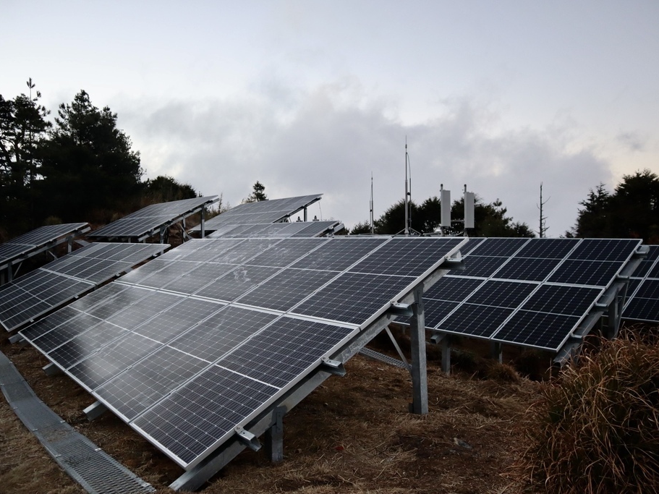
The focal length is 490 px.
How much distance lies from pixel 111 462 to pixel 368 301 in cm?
438

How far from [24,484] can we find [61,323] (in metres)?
7.47

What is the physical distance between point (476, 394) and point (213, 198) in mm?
16009

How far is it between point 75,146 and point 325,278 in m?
32.4

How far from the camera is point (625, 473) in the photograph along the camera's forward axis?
4551 millimetres

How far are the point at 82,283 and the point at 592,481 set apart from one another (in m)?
15.8

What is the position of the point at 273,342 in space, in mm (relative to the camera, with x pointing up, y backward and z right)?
(-1462, -7477, -853)

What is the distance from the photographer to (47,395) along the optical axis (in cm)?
1043

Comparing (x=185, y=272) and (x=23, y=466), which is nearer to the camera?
(x=23, y=466)

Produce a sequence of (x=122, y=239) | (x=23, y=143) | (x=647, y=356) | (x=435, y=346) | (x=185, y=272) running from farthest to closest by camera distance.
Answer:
1. (x=23, y=143)
2. (x=122, y=239)
3. (x=435, y=346)
4. (x=185, y=272)
5. (x=647, y=356)

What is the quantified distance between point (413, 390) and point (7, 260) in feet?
68.4

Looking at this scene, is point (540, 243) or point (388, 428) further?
point (540, 243)

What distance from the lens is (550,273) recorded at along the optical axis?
1424cm

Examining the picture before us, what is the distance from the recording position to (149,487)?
6025 mm

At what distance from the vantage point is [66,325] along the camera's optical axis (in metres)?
12.6

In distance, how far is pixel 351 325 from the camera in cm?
707

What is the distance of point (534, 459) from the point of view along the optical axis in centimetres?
516

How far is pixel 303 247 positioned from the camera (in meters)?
11.4

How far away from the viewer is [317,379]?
21.9ft

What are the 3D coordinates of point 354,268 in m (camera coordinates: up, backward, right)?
(-0.41, -9.17, 0.46)

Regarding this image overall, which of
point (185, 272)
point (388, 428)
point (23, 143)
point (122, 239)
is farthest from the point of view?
point (23, 143)

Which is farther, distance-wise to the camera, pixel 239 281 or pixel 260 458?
pixel 239 281

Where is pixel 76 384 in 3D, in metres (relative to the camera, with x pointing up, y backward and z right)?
(-3.12, -11.00, -5.74)
